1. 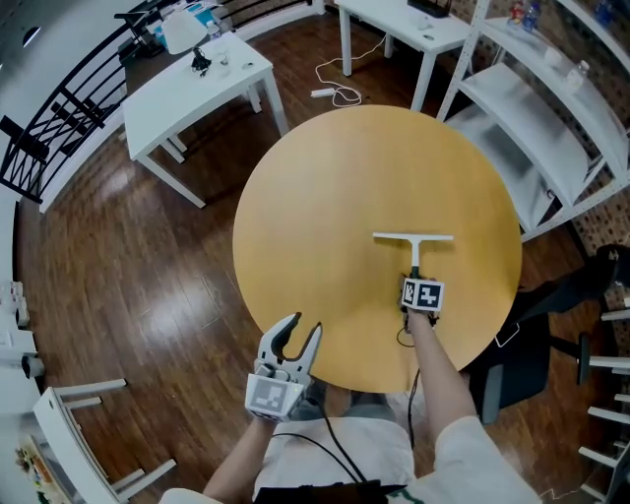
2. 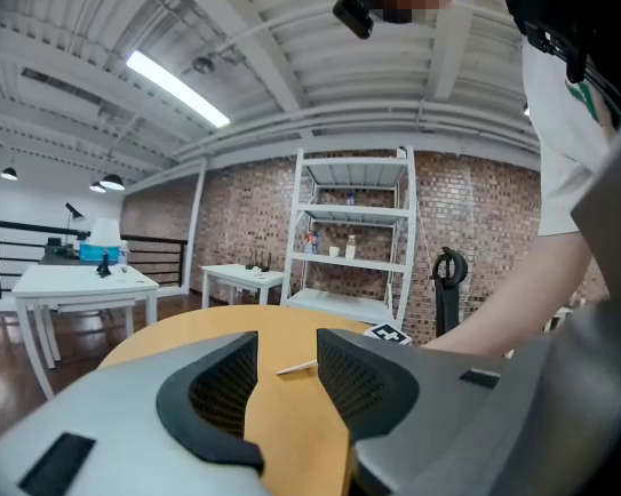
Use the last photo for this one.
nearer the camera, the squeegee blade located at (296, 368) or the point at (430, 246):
squeegee blade located at (296, 368)
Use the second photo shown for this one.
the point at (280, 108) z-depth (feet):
6.6
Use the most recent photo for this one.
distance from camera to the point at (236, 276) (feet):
5.1
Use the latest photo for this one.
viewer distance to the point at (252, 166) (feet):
8.3
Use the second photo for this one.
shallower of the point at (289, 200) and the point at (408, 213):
point at (408, 213)
